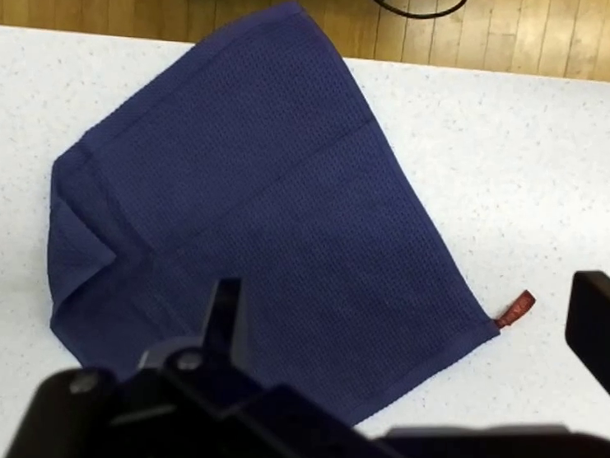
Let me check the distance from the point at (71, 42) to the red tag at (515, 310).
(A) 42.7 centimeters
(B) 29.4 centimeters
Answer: (A) 42.7 centimeters
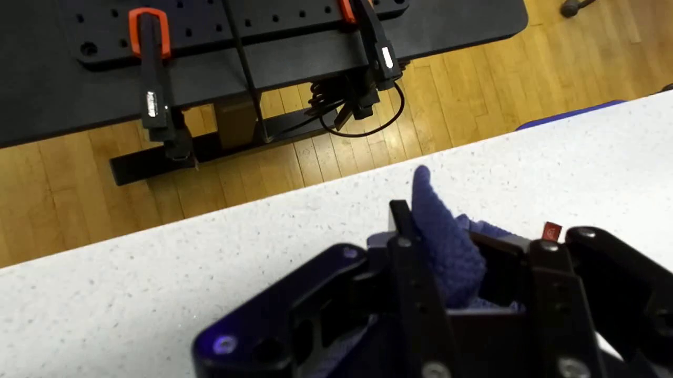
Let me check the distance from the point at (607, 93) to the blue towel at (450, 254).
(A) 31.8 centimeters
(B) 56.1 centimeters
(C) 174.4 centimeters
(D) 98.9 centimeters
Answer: (C) 174.4 centimeters
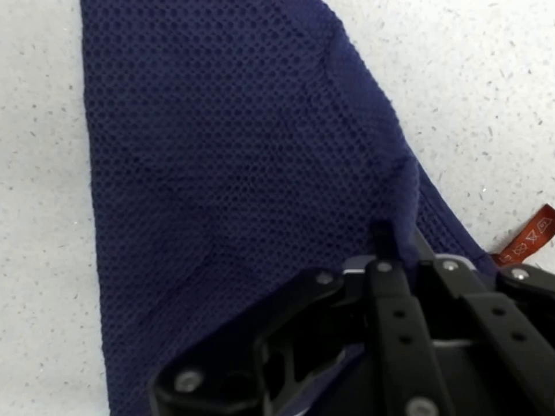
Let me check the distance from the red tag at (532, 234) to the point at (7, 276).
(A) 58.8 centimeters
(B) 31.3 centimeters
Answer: (B) 31.3 centimeters
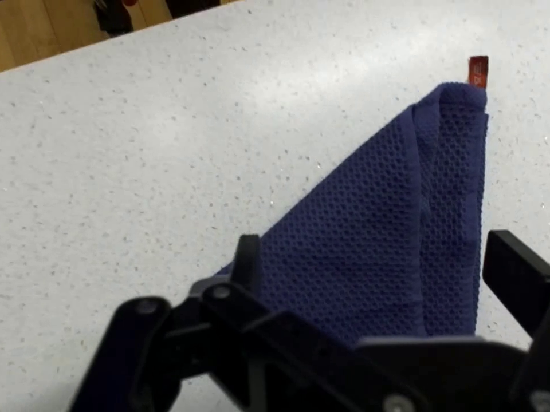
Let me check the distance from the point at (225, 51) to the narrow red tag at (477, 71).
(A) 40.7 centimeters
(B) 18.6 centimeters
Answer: (B) 18.6 centimeters
